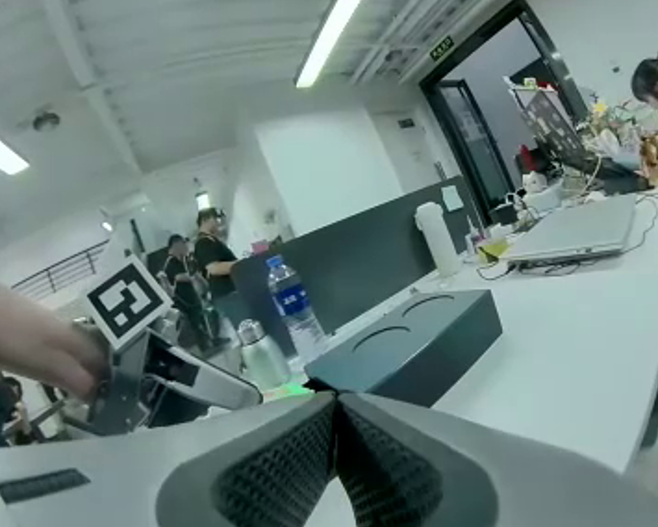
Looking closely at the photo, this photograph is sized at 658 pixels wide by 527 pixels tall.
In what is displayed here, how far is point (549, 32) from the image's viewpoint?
1.94 meters

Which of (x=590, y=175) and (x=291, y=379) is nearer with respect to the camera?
(x=291, y=379)

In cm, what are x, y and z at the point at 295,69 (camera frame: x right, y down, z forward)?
(-37.3, -207.8, 263.1)

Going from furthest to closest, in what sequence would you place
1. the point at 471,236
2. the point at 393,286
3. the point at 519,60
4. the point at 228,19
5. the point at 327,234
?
the point at 519,60
the point at 228,19
the point at 471,236
the point at 393,286
the point at 327,234

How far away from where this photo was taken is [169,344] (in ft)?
0.73

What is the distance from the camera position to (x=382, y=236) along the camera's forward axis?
0.73 m

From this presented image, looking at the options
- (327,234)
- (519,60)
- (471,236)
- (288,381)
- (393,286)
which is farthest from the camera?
(519,60)

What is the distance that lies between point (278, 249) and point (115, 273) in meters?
0.40

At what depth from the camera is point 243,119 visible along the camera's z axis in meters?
2.65

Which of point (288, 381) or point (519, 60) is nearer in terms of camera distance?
point (288, 381)

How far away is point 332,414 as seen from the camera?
0.10 metres

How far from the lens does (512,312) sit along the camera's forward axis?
39.3 centimetres

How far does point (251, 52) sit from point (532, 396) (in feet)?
9.38

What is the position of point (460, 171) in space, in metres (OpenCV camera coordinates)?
(1.856, -1.290, 3.606)

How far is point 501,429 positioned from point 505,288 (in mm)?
347

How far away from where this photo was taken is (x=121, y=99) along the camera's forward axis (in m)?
1.87

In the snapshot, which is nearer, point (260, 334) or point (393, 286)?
point (260, 334)

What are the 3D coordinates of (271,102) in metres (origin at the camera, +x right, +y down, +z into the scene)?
(-0.611, -1.669, 2.651)

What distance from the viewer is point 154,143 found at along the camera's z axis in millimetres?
2741

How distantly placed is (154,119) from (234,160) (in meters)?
1.15

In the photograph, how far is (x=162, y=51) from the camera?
166.3 centimetres

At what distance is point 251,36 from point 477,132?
3267 millimetres

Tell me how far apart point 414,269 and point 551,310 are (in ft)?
1.44
